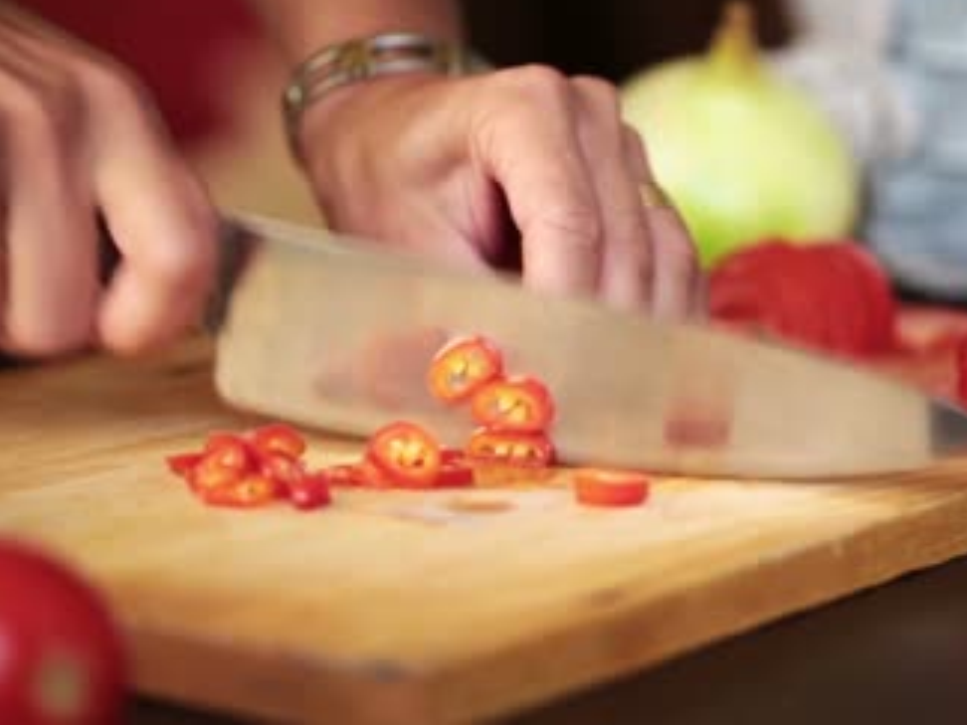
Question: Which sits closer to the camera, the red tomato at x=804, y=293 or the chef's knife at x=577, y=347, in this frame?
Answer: the chef's knife

